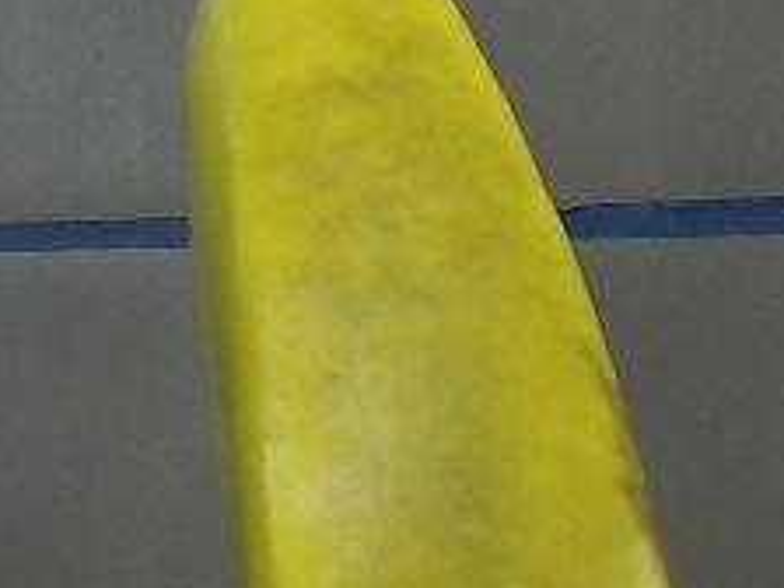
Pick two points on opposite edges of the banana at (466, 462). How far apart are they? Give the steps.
Real span ≈ 3.3 cm
Opposite edges: (236, 492), (628, 441)
Span in pixels = √((628 − 236)² + (492 − 441)²) = 395 px
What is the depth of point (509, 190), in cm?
14.6
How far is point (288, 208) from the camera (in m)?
0.143
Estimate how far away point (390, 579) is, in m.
0.126
